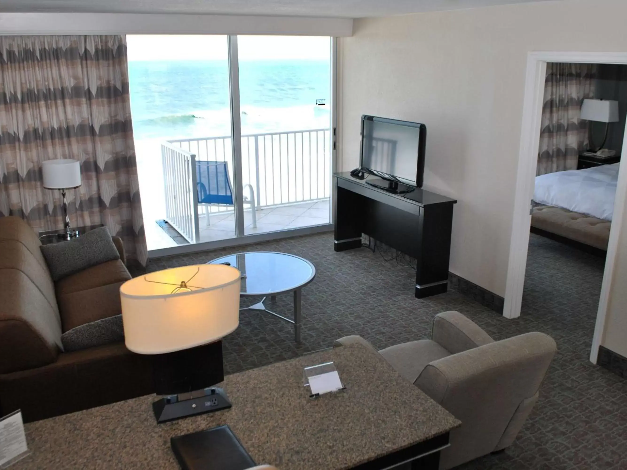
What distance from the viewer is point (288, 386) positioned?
2.13 m

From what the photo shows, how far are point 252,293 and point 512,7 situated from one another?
2.73m

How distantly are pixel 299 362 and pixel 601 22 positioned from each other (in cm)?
278

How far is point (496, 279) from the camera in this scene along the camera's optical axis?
4599 mm

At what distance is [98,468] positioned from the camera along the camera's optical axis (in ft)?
5.67

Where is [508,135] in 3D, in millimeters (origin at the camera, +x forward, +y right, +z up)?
(4255, 1455, 739)

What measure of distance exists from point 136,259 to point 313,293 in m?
1.85

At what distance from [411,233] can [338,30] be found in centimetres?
225

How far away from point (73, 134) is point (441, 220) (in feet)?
10.8

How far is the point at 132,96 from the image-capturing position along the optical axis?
211 inches

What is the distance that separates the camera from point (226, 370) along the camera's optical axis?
3759 mm

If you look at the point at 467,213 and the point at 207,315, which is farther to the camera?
the point at 467,213

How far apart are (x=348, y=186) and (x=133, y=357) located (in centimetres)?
328

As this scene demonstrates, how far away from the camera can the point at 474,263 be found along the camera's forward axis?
15.8 feet

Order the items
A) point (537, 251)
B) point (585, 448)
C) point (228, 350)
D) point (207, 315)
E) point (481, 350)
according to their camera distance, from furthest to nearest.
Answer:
point (537, 251), point (228, 350), point (585, 448), point (481, 350), point (207, 315)

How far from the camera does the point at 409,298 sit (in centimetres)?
485

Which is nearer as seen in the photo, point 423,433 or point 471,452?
point 423,433

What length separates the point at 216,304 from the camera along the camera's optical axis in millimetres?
1830

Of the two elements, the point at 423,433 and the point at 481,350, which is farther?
the point at 481,350

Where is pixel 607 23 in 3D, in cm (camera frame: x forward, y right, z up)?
(340, 175, 126)

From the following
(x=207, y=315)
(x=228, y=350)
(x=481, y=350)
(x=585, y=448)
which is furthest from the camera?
(x=228, y=350)

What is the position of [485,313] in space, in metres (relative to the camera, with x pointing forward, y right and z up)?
(4.58, 1.38, -0.63)

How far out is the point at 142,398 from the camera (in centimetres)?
207
